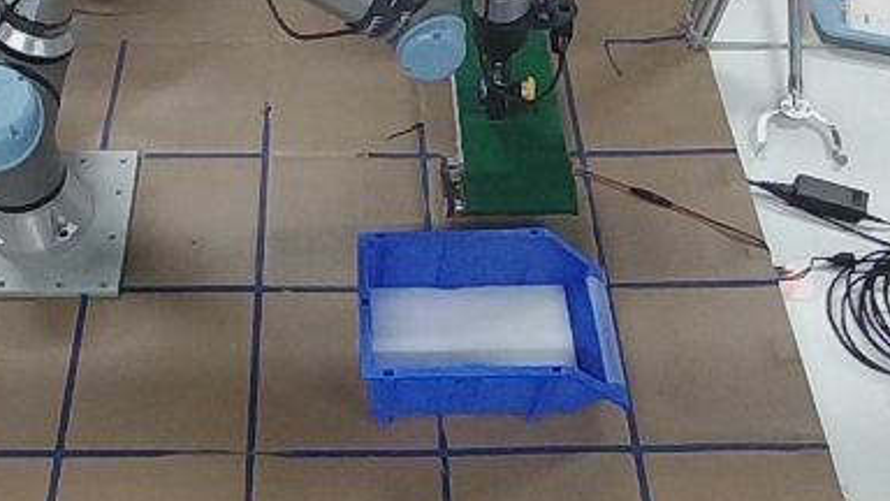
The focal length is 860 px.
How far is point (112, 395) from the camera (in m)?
1.103
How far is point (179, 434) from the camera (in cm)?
107.7
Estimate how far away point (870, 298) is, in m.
1.245
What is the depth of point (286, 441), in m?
1.067
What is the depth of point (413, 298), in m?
1.133
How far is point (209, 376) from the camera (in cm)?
111.5
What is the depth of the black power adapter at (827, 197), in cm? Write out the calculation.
Opposite edges: (790, 187), (864, 207)
Actual span ≈ 11.4 cm
Apparent span = sqrt((864 - 790)^2 + (207 - 187)^2) = 77 px
Depth = focal length * actual span / apparent span = 860 * 11.4 / 77 = 127.3 cm
